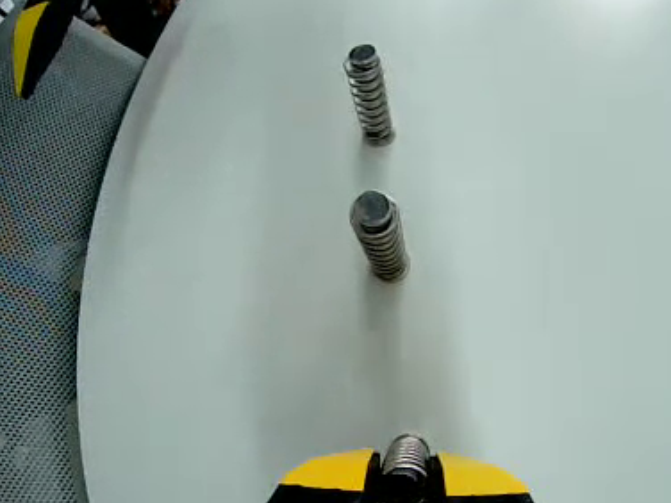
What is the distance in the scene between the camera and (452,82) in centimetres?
19.4

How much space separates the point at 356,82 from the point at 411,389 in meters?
0.130

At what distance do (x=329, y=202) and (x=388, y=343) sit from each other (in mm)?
73

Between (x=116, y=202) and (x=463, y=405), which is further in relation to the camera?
(x=116, y=202)

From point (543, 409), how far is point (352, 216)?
0.111 metres

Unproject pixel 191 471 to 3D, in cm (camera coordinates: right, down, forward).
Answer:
(-7.4, 10.4, 15.3)

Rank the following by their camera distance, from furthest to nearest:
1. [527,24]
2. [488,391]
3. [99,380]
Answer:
[527,24]
[99,380]
[488,391]

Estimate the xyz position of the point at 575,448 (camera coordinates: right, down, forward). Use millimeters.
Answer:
(98, 83, 120)

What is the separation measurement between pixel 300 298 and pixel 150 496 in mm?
137

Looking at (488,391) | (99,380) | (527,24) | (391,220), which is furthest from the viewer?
(527,24)

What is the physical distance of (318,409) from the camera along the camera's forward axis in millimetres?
151

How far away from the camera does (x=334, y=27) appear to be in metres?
0.232

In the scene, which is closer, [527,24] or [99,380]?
[99,380]

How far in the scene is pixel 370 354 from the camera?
6.09 inches

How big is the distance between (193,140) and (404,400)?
19.2cm

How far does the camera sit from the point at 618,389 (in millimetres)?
123

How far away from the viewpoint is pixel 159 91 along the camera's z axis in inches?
9.90

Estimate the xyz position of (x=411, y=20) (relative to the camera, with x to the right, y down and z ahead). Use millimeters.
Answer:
(45, -159, 221)

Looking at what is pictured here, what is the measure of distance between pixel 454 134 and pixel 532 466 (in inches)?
6.40

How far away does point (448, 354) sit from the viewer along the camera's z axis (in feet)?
0.483

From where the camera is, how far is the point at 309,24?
0.788ft

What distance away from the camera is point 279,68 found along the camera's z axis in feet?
0.745

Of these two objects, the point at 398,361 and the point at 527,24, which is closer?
the point at 398,361
